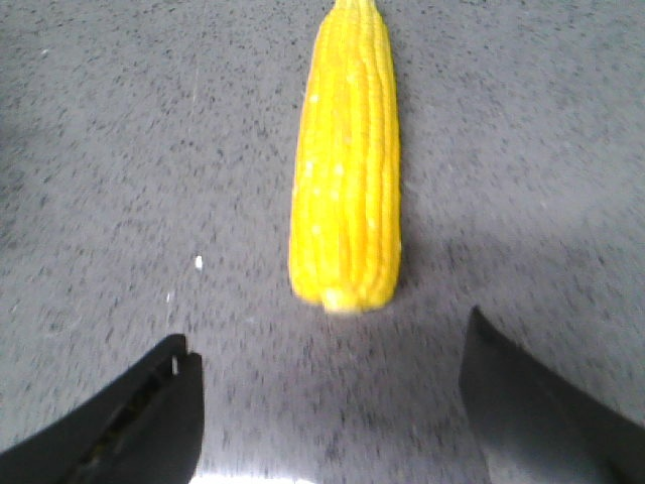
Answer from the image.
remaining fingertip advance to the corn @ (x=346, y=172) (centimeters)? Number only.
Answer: 11.9
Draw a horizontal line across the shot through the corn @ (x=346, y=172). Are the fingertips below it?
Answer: yes
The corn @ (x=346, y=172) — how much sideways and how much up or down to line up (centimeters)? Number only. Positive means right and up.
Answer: 0.8, 1.7
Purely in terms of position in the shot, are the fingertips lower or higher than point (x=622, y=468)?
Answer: higher
